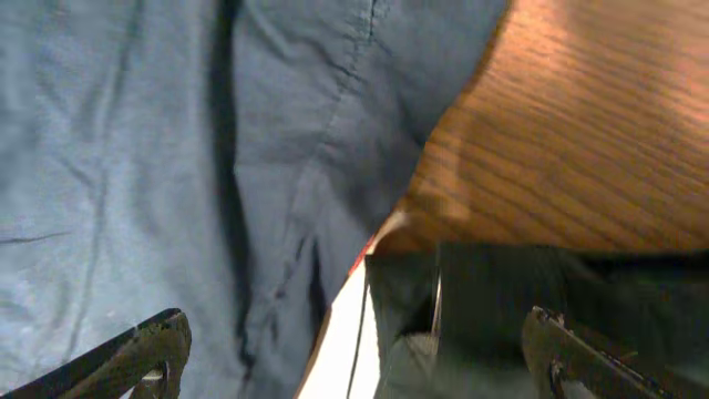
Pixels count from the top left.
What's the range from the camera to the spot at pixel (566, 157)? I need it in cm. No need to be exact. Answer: Maybe 18 centimetres.
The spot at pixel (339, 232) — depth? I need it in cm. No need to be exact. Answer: About 18 centimetres from the camera.
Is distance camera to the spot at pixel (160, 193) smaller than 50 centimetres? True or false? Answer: true
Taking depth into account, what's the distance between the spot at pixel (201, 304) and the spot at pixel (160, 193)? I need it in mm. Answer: Best guess: 62 millimetres.
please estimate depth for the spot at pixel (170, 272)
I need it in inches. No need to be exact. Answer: Its depth is about 8 inches.
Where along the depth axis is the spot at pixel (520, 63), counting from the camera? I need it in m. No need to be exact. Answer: The depth is 0.19 metres.
